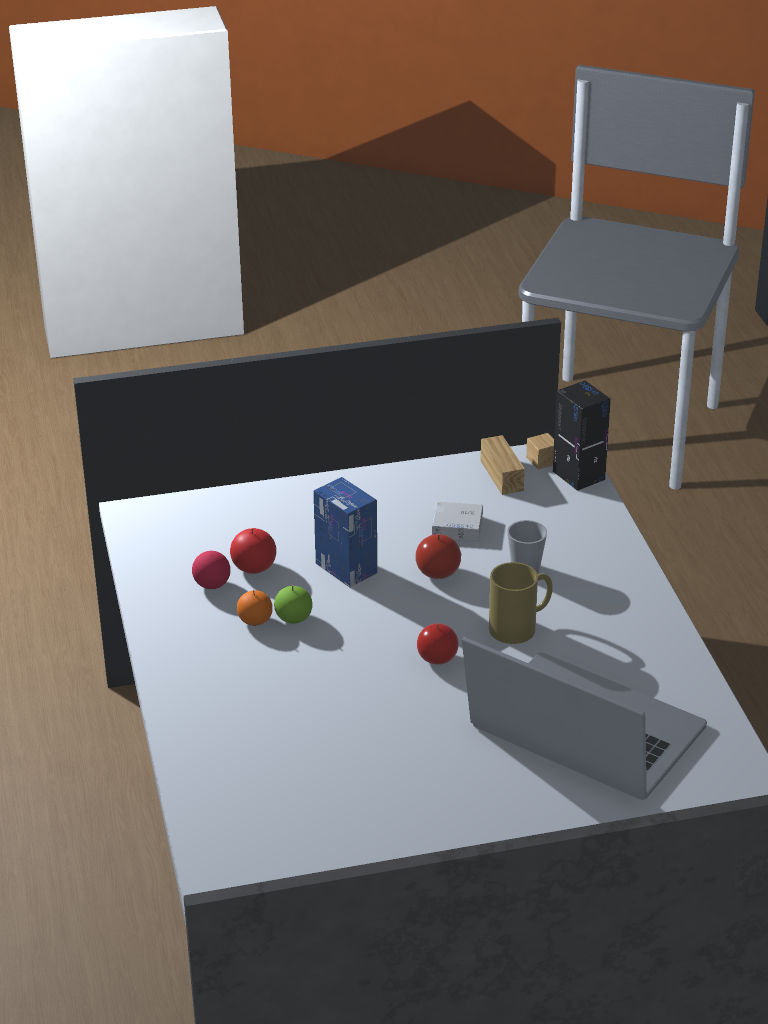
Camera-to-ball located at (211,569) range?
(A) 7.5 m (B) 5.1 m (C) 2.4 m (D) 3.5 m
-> (D) 3.5 m
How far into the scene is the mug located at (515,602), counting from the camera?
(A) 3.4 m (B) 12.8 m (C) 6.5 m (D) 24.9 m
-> (A) 3.4 m
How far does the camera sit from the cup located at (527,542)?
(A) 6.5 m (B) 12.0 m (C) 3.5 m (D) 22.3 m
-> (C) 3.5 m
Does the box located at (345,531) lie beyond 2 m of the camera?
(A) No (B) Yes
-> (B) Yes
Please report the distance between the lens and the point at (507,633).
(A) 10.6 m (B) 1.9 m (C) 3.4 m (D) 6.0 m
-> (C) 3.4 m
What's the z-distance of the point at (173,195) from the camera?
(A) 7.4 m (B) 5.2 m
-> (B) 5.2 m
